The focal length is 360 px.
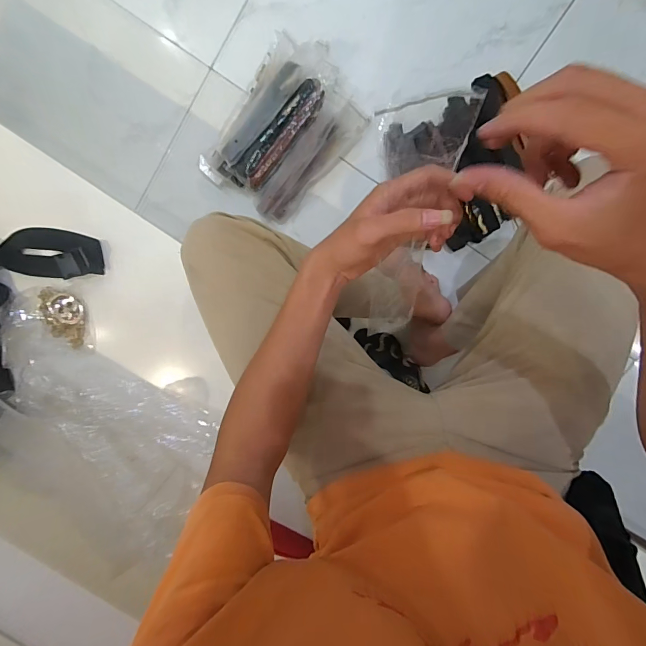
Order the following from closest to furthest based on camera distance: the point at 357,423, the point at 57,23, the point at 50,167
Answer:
1. the point at 357,423
2. the point at 50,167
3. the point at 57,23

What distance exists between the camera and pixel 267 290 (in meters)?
0.504

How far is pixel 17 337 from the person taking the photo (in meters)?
0.631

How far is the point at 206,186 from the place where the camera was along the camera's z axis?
0.874m

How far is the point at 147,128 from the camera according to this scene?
872 millimetres

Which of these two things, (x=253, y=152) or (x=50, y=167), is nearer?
(x=50, y=167)

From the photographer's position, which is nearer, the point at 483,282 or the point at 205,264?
the point at 205,264

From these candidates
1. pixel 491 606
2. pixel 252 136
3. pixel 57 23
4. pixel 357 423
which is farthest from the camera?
pixel 57 23

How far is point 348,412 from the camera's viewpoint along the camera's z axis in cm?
45.5

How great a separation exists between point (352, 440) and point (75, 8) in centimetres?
115.0

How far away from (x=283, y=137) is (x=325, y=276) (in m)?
0.553

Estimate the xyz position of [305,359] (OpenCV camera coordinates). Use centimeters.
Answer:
(-1.9, 3.9, 38.8)

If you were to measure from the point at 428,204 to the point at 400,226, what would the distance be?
71 mm

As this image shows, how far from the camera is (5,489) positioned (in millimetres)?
581

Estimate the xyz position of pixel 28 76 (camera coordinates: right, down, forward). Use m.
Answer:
(-0.707, -0.590, 0.862)

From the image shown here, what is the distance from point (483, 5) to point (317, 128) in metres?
0.433

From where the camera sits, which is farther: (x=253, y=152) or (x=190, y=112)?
(x=190, y=112)

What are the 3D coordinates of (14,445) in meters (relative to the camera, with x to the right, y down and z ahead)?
(-0.535, 0.212, 0.624)

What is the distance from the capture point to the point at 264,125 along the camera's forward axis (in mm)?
762

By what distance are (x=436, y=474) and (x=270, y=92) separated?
0.780 meters

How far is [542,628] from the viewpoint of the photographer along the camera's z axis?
0.236m

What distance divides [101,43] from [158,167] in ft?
0.997

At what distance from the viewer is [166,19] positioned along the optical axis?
2.749 feet
